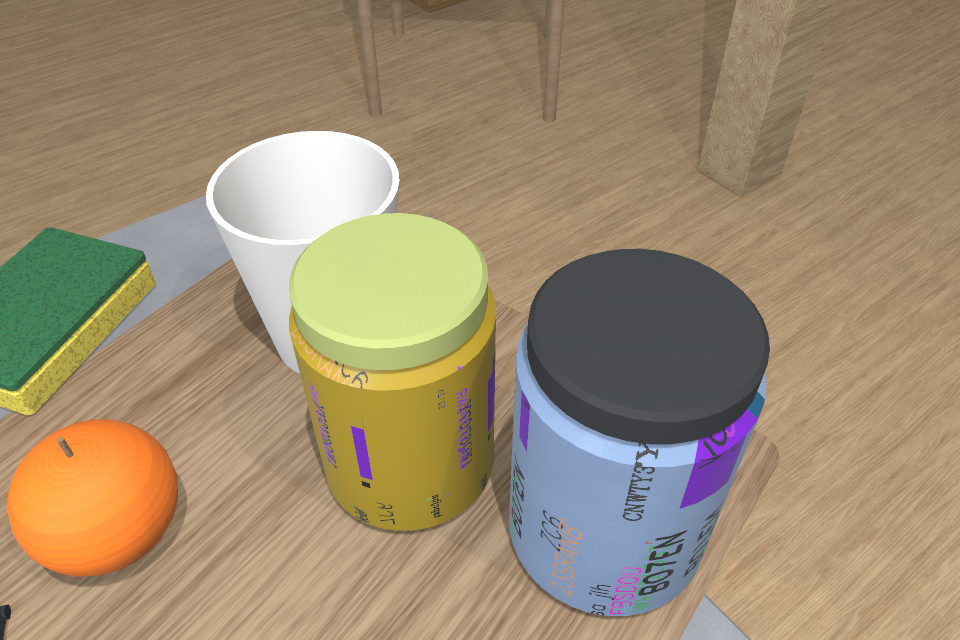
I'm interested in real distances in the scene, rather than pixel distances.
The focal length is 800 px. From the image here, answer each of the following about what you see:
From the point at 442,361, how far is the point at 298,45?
1886 millimetres

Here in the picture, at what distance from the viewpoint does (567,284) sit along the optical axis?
0.270 metres

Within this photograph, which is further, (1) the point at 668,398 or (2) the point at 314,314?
(2) the point at 314,314

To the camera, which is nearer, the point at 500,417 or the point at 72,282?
the point at 500,417

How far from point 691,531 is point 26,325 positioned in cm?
33.3

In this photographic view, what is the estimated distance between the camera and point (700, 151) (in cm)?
165.1

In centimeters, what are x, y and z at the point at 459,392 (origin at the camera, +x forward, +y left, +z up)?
(29.1, 0.7, -2.6)

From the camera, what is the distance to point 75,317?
406 millimetres

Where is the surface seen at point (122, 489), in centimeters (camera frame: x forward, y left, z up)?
(30.6, 13.7, -6.5)

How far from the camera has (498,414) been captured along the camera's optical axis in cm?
39.4

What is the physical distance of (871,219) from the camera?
4.898 feet

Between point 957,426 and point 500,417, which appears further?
point 957,426

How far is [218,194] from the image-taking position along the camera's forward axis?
1.187 feet

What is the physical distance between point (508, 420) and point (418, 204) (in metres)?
1.176

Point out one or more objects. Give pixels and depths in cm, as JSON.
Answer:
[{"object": "sponge", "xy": [61, 309], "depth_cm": 41.0}]

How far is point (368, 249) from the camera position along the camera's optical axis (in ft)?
0.974

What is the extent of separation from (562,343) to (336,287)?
0.278 ft

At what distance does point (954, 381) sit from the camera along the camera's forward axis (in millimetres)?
1217
